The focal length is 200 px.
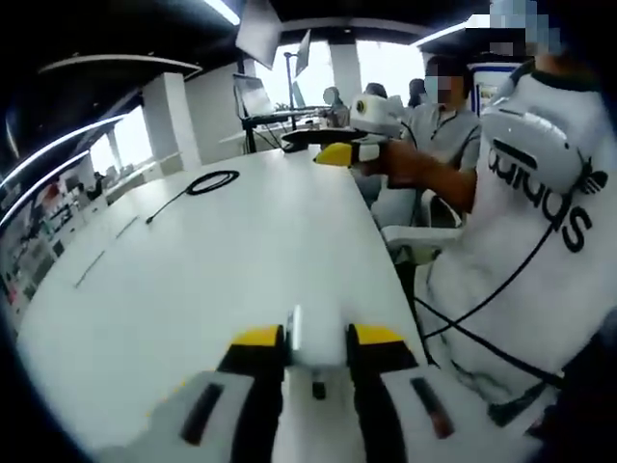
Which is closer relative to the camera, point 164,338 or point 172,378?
point 172,378

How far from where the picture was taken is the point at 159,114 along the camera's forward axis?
9.391 feet

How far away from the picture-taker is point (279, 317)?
0.502 ft

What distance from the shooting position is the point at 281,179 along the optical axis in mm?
435

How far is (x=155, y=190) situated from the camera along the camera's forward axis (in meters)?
0.624

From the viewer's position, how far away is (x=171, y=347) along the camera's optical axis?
0.126 metres

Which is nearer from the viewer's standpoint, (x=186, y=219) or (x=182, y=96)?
(x=186, y=219)

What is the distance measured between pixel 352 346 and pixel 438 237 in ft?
1.684

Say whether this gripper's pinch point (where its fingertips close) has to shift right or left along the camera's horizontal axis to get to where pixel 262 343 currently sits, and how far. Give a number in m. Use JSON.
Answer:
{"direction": "left", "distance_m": 0.022}

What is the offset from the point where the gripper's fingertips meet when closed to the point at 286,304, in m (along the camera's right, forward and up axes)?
(-0.019, 0.040, -0.012)

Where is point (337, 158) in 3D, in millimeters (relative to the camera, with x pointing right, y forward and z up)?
(30, 230, 85)

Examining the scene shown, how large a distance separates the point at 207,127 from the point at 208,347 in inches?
227.29

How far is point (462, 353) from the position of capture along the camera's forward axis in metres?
0.208

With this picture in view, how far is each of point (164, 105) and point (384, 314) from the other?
4.881m

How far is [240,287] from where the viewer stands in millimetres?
185

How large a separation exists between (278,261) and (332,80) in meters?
5.227

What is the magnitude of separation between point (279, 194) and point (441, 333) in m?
0.388

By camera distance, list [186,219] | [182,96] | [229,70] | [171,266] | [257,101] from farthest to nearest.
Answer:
1. [229,70]
2. [182,96]
3. [257,101]
4. [186,219]
5. [171,266]

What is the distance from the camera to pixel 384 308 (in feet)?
0.482

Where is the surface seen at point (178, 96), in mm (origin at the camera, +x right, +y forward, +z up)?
(-2942, 3016, 2943)

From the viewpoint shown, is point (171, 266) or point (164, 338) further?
point (171, 266)

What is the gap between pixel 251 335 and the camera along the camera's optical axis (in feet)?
0.304

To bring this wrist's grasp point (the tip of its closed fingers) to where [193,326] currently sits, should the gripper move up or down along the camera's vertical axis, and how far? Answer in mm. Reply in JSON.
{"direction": "down", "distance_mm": 37}

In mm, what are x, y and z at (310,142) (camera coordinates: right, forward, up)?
(-3, 343, 159)

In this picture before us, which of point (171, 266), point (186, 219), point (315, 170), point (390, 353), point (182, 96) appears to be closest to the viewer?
point (390, 353)

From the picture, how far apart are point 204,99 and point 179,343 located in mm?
5858

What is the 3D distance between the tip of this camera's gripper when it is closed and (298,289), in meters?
0.054
